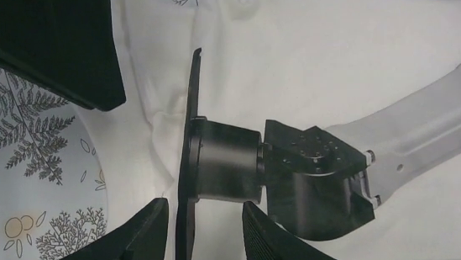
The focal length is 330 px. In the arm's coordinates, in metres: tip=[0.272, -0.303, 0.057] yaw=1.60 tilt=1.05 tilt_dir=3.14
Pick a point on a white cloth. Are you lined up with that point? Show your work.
White cloth: pixel (375, 48)
Where the gripper would land, going straight down: (200, 209)
Error right in the image ≈ 0.094 m
Error up in the image ≈ 0.085 m
Image right, in the arm's axes = (cos(yaw), sin(yaw)) = (cos(1.60), sin(1.60)) = (-0.029, 1.000)
Image up, in the arm's axes = (-sin(yaw), cos(yaw)) = (-1.000, -0.029)
Move = error right * image right + error up * image up = 0.094 * (-0.029, 1.000) + 0.085 * (-1.000, -0.029) = (-0.088, 0.092) m
Goal = tip + move = (0.272, -0.303) + (-0.088, 0.092) = (0.184, -0.211) m
Length of the move = sqrt((-0.088)^2 + 0.092^2) = 0.127 m
Lined up (within 0.02 m)? 0.127 >= 0.02, so no
